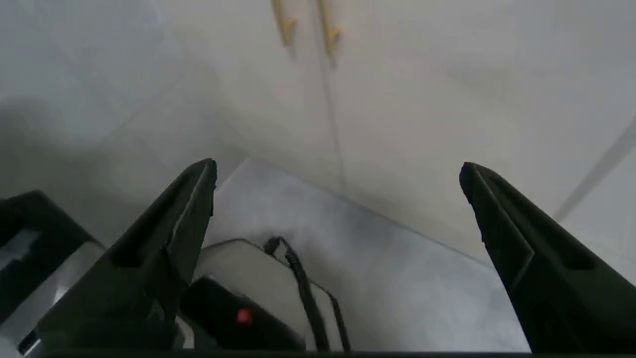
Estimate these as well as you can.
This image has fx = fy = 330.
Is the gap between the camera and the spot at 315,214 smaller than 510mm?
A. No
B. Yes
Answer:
A. No
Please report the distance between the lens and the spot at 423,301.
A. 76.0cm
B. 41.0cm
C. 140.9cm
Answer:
A. 76.0cm
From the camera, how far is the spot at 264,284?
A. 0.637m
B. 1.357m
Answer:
A. 0.637m
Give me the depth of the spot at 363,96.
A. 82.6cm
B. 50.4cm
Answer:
B. 50.4cm
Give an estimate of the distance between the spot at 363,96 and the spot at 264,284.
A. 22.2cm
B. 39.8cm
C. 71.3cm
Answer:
B. 39.8cm
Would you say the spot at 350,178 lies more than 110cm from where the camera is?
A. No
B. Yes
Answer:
A. No
